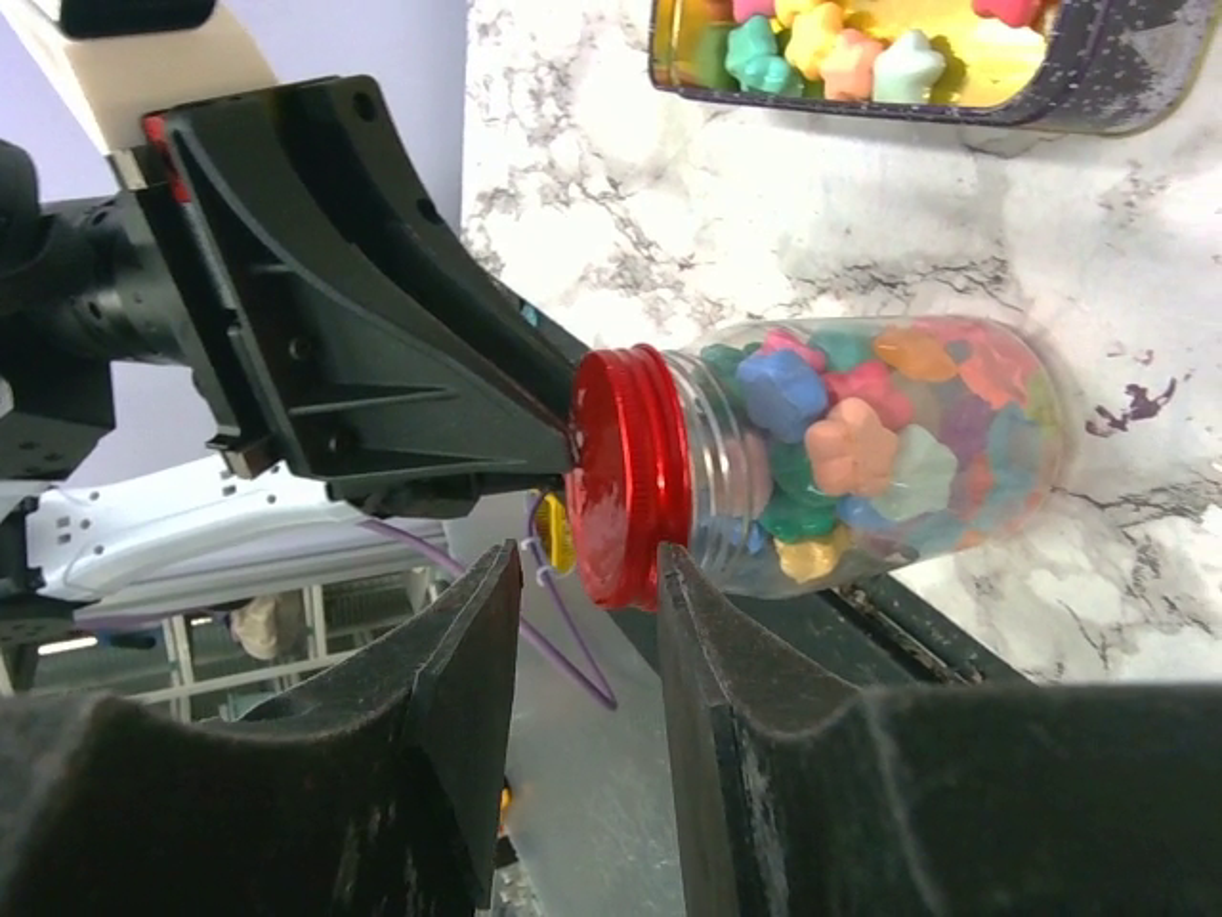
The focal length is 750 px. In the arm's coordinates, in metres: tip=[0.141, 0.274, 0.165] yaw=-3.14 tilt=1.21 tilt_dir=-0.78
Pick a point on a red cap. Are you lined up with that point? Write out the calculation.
Red cap: at (631, 482)
Spot straight below the gripper: (826, 524)
Gap right in the picture: about -0.007 m
Gap up in the picture: about 0.014 m
Picture right, in the arm's axes = (cos(yaw), sin(yaw)) = (cos(-3.14), sin(-3.14)) = (-1.000, -0.002)
Picture up, in the arm's axes = (-sin(yaw), cos(yaw)) = (0.002, -1.000)
Move = gap right * picture right + gap up * picture up = -0.007 * (-1.000, -0.002) + 0.014 * (0.002, -1.000) = (0.007, -0.014) m
New position = tip + move = (0.141, 0.274) + (0.007, -0.014) = (0.148, 0.260) m
Length of the move = sqrt(0.007^2 + (-0.014)^2) = 0.016 m
Lined up (within 0.02 m)? 0.016 < 0.02, so yes
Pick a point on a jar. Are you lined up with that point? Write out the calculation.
Jar: at (816, 453)
Spot straight below the gripper: (826, 524)
Gap right in the picture: about 0.000 m
Gap up in the picture: about 0.017 m
Picture right, in the arm's axes = (cos(yaw), sin(yaw)) = (cos(-3.14), sin(-3.14)) = (-1.000, -0.002)
Picture up, in the arm's axes = (-sin(yaw), cos(yaw)) = (0.002, -1.000)
Move = gap right * picture right + gap up * picture up = 0.000 * (-1.000, -0.002) + 0.017 * (0.002, -1.000) = (0.000, -0.017) m
New position = tip + move = (0.141, 0.274) + (0.000, -0.017) = (0.141, 0.257) m
Length of the move = sqrt(0.000^2 + (-0.017)^2) = 0.017 m
Lined up (within 0.02 m)? 0.017 < 0.02, so yes
